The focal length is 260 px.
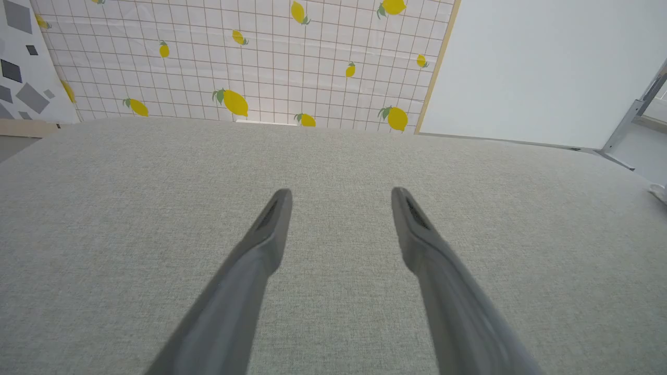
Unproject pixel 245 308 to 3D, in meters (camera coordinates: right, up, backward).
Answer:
(-0.023, -0.034, -0.066)

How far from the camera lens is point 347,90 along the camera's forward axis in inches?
34.91

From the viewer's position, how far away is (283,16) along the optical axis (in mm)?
745

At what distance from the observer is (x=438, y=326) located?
0.062 metres

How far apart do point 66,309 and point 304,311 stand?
15.9cm

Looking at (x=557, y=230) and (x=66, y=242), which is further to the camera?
(x=557, y=230)

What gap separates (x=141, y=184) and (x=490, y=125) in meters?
1.348

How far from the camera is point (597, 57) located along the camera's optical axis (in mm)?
1028

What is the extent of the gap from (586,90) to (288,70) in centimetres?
133.7

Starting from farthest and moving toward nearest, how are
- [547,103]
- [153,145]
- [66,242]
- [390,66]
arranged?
[547,103]
[390,66]
[153,145]
[66,242]

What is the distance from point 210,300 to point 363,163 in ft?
0.954

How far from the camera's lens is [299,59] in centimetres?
81.7

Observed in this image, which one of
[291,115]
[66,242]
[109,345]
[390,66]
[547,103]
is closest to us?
[109,345]

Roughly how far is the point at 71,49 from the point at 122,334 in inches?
40.95

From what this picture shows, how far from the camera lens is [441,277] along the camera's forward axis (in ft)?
0.221

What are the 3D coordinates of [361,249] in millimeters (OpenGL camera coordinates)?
(25, -63, -223)

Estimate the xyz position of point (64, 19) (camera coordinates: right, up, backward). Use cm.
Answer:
(-80.1, 47.1, -69.6)

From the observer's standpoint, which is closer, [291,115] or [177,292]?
[177,292]

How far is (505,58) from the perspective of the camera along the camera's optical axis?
101.2 cm

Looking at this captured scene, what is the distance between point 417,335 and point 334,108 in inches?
32.67

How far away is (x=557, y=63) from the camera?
1.038 metres

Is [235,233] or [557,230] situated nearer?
[235,233]

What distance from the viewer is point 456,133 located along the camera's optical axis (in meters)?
1.191
